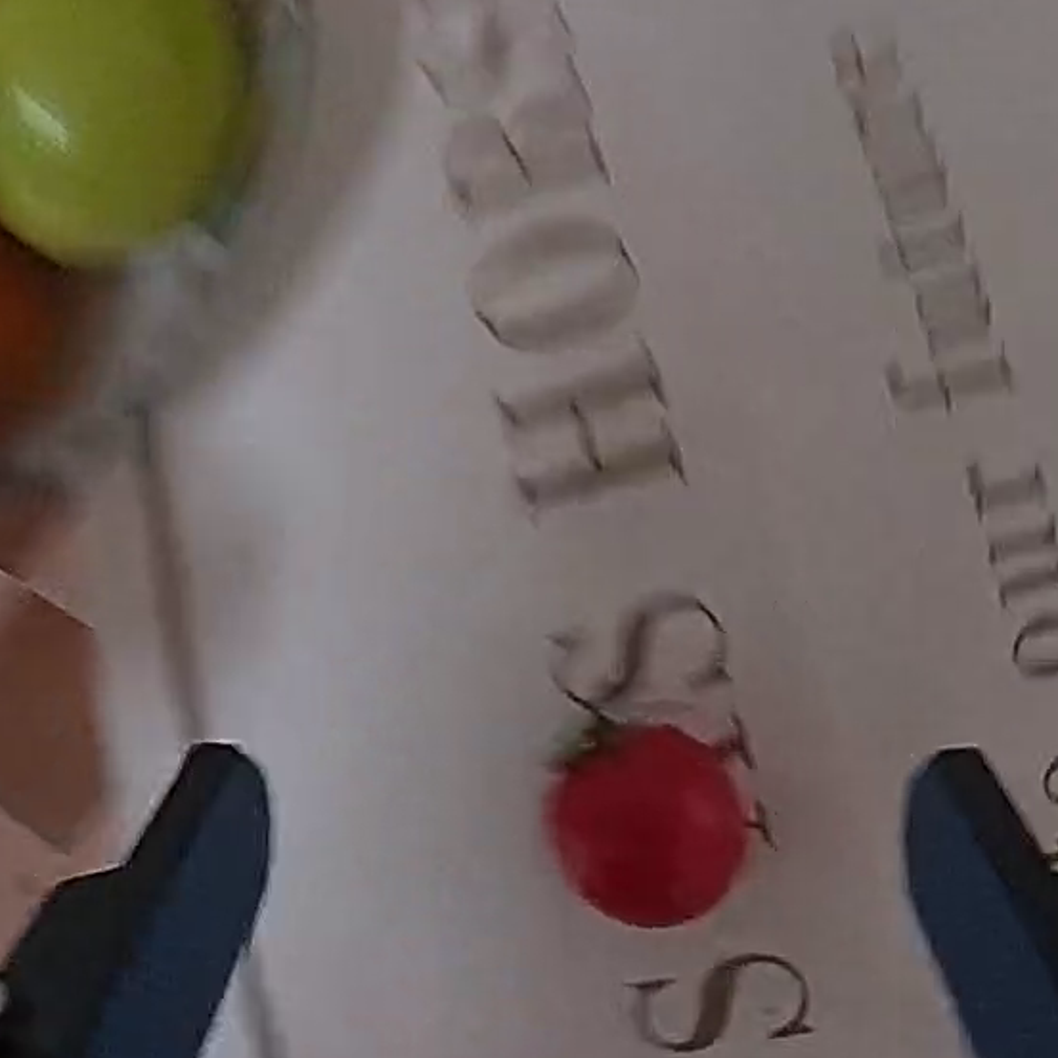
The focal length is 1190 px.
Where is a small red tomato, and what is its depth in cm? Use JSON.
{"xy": [649, 823], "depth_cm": 16.4}
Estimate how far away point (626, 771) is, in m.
0.167
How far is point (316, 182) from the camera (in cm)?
22.3
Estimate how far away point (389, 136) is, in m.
0.220
